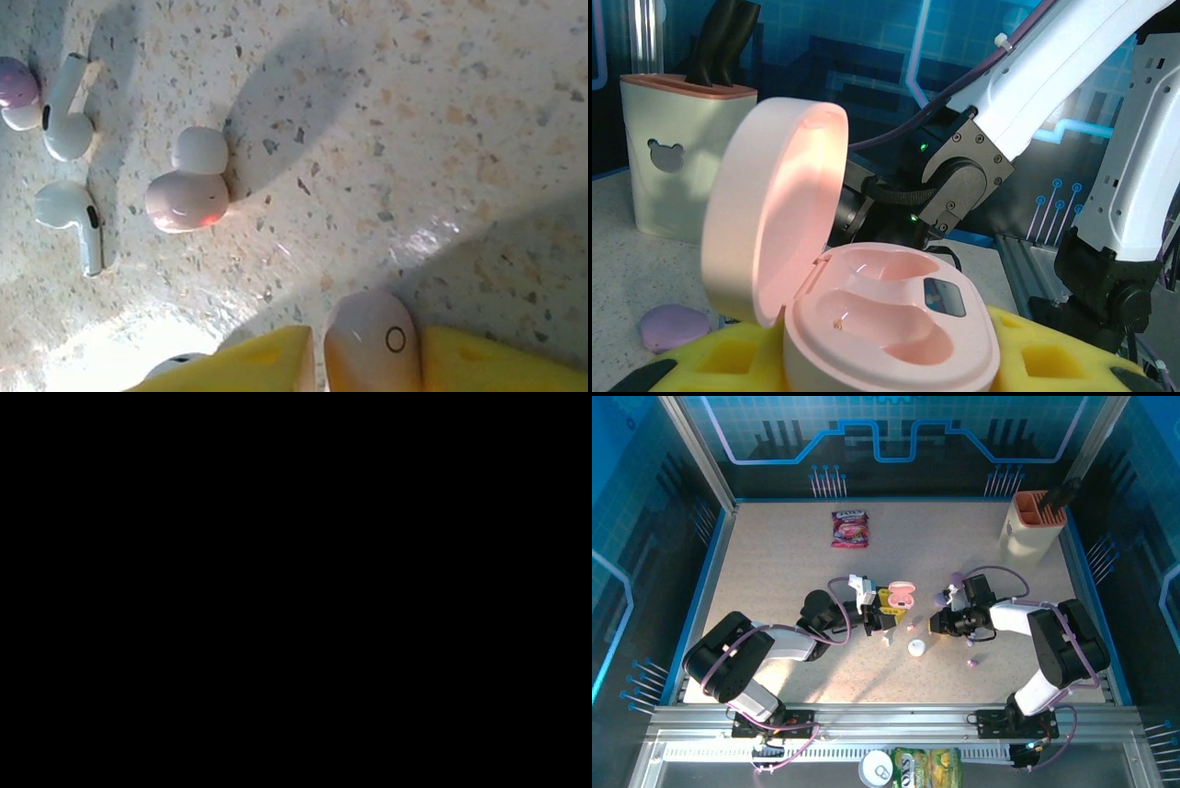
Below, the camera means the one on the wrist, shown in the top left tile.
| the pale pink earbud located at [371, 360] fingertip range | 5 millimetres. |
